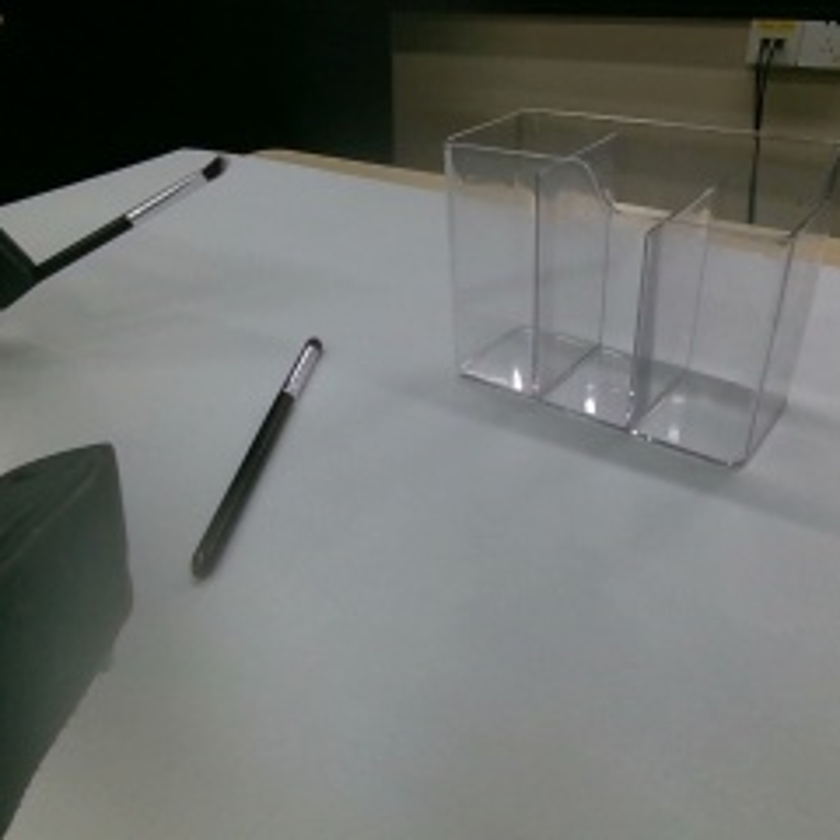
For my lab report, what is the width of the organizer near x=642, y=232? Roughly 129 mm.
